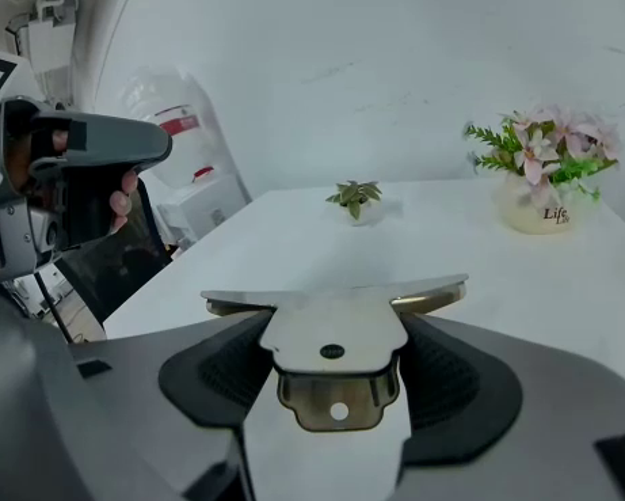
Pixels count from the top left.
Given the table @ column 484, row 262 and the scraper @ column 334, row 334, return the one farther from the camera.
table
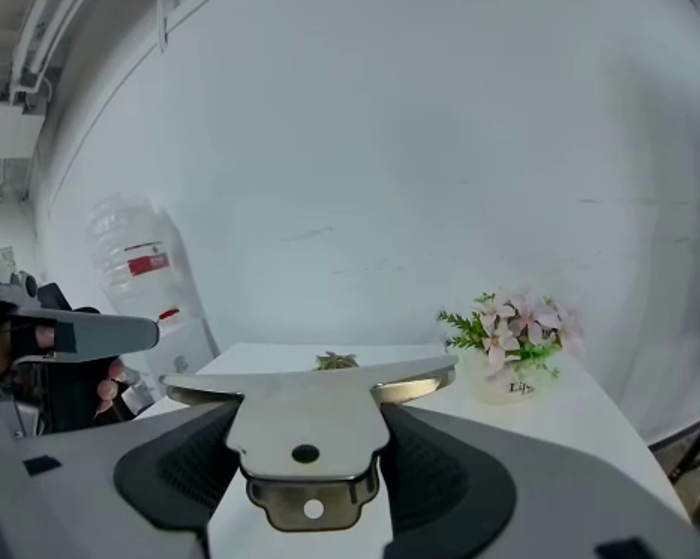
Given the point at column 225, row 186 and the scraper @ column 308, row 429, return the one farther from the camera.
point at column 225, row 186
